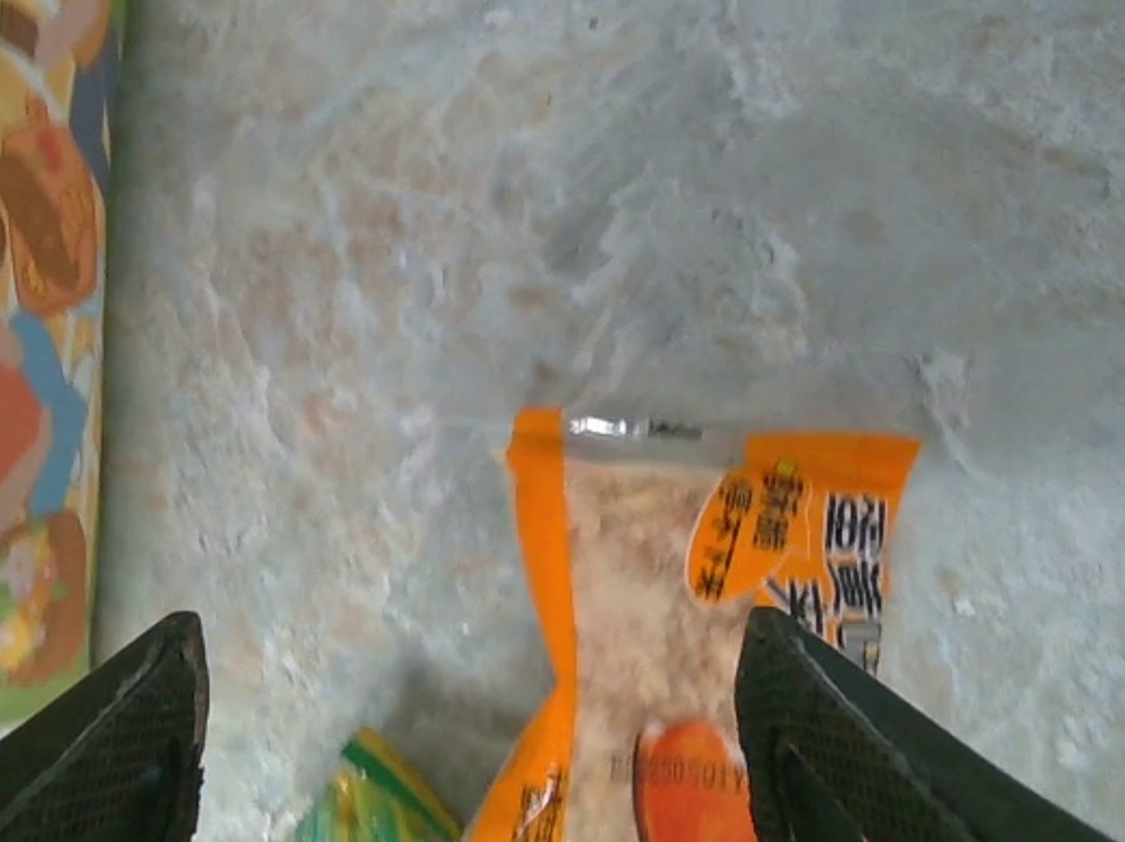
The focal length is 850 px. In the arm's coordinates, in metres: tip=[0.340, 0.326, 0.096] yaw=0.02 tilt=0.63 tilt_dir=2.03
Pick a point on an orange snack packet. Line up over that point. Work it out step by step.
Orange snack packet: at (657, 532)
Where the gripper would land: (575, 575)
Offset right in the image ≈ 0.014 m
Offset up in the image ≈ 0.008 m
Image right, in the arm's axes = (cos(yaw), sin(yaw)) = (cos(0.02), sin(0.02)) = (1.000, 0.020)
Image up, in the arm's axes = (-sin(yaw), cos(yaw)) = (-0.020, 1.000)
Move = offset right × image right + offset up × image up = 0.014 × (1.000, 0.020) + 0.008 × (-0.020, 1.000) = (0.014, 0.008) m
Target = tip + move = (0.340, 0.326) + (0.014, 0.008) = (0.354, 0.334) m
Distance to move = √(0.014² + 0.008²) = 0.016 m
Already lined up (within 0.02 m)? 0.016 < 0.02, so yes
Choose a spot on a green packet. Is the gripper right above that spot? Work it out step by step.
Green packet: at (374, 817)
Where the gripper would land: (575, 575)
Offset right in the image ≈ -0.042 m
Offset up in the image ≈ -0.050 m
Image right, in the arm's axes = (cos(yaw), sin(yaw)) = (cos(0.02), sin(0.02)) = (1.000, 0.020)
Image up, in the arm's axes = (-sin(yaw), cos(yaw)) = (-0.020, 1.000)
Move = offset right × image right + offset up × image up = -0.042 × (1.000, 0.020) + (-0.050) × (-0.020, 1.000) = (-0.041, -0.051) m
Target = tip + move = (0.340, 0.326) + (-0.041, -0.051) = (0.299, 0.275) m
Distance to move = √((-0.041)² + (-0.051)²) = 0.065 m
Lined up (within 0.02 m)? 0.065 ≥ 0.02, so no
